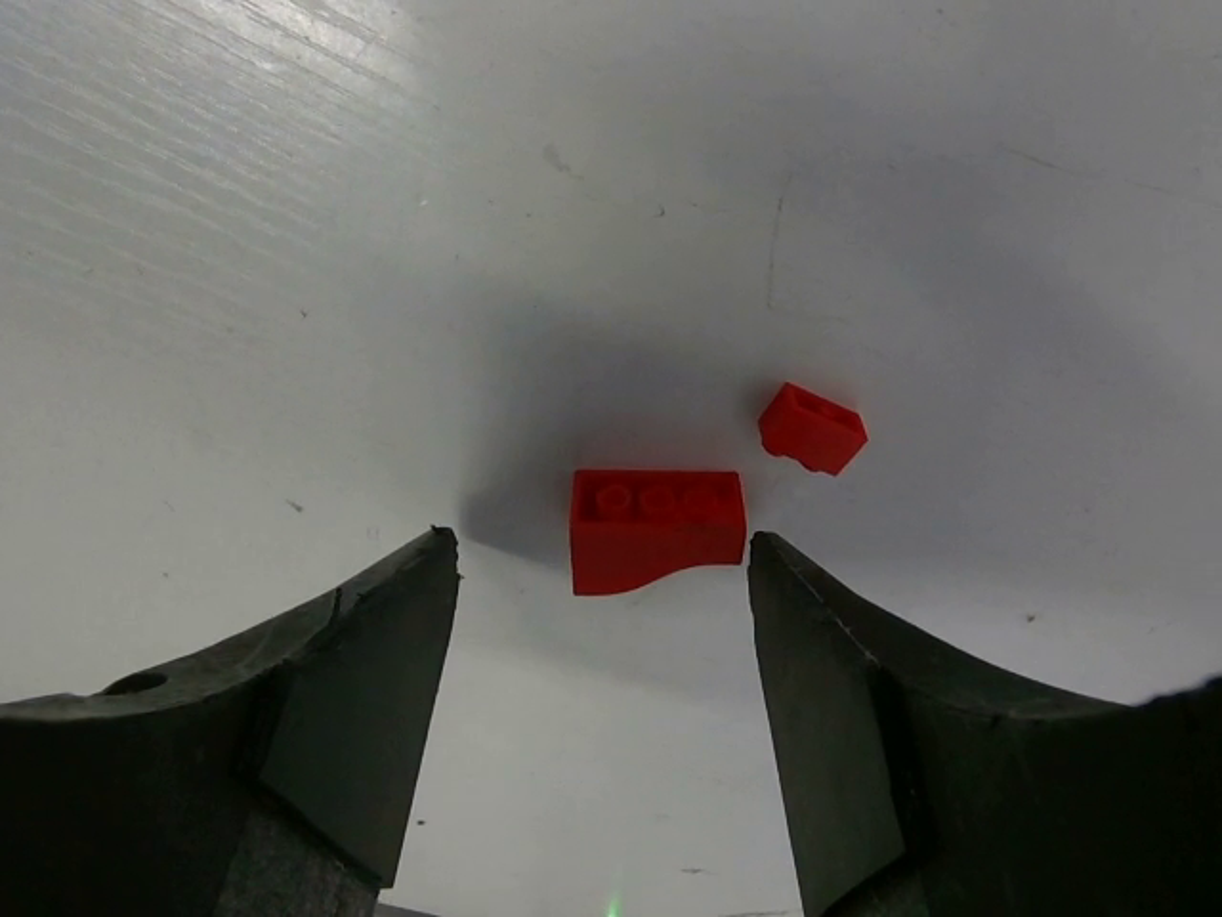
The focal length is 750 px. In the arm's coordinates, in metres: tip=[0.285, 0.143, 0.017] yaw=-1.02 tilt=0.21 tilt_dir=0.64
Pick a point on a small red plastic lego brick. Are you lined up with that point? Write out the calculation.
Small red plastic lego brick: pixel (642, 526)
Where the gripper would land: (599, 547)
Error right in the image ≈ 0.009 m
Error up in the image ≈ 0.012 m
Image right, in the arm's axes = (cos(yaw), sin(yaw)) = (cos(-1.02), sin(-1.02)) = (0.523, -0.852)
Image up, in the arm's axes = (-sin(yaw), cos(yaw)) = (0.852, 0.523)
Move = error right * image right + error up * image up = 0.009 * (0.523, -0.852) + 0.012 * (0.852, 0.523) = (0.015, -0.001) m
Goal = tip + move = (0.285, 0.143) + (0.015, -0.001) = (0.300, 0.142) m
Length of the move = sqrt(0.015^2 + (-0.001)^2) = 0.015 m
Lined up (within 0.02 m)? 0.015 < 0.02, so yes
